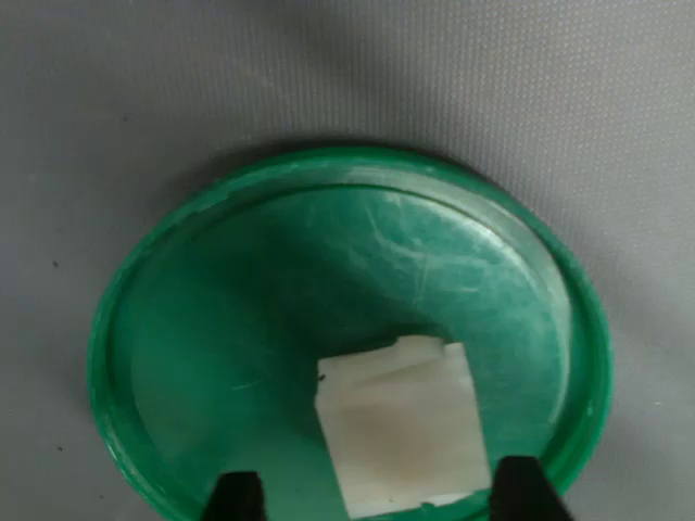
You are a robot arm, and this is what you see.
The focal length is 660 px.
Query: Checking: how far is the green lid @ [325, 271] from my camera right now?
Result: 0.11 meters.
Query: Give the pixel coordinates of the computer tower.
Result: This photo doesn't show any computer tower.
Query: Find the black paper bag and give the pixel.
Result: I don't see a black paper bag.
